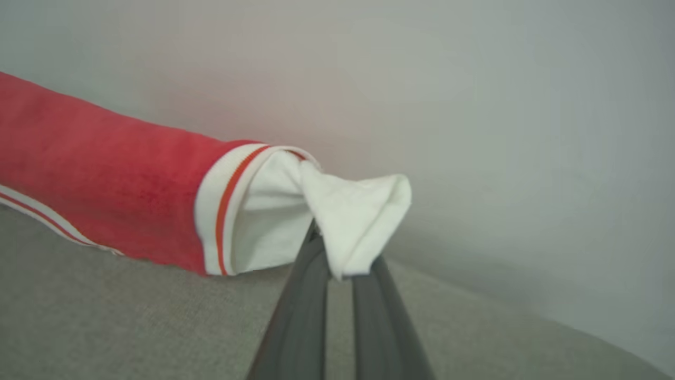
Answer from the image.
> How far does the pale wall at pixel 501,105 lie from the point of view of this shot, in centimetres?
22.9 centimetres.
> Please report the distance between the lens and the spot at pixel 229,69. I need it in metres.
0.279 metres.
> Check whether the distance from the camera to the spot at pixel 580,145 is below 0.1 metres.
No.
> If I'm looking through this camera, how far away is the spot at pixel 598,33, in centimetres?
17.6 centimetres.
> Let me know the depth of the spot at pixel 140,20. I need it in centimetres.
26.9 centimetres.
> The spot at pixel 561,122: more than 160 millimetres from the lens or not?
Yes.
